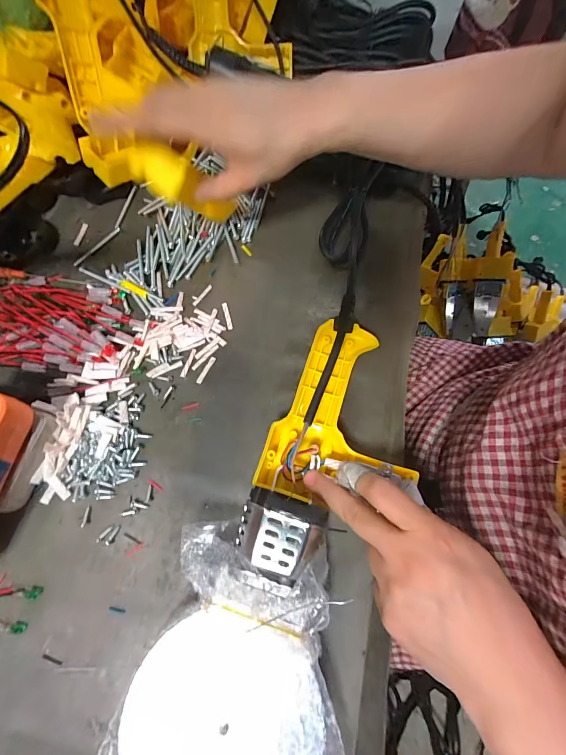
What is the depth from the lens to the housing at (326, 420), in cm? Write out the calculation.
Edges: (373, 335), (254, 487)
Actual size across the view ≈ 16.0 cm
Size in pixels = √((373 - 254)² + (487 - 335)²) = 193 px
Focal length ≈ 330 px
Distance from the camera = focal length · actual size / size in pixels = 330 · 16.0 / 193 = 27.4 cm
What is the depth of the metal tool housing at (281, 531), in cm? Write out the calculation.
Edges: (294, 498), (269, 580)
Actual size across the view ≈ 6.0 cm
Size in pixels = √((294 - 269)² + (580 - 498)²) = 86 px
Distance from the camera = focal length · actual size / size in pixels = 330 · 6.0 / 86 = 23.0 cm
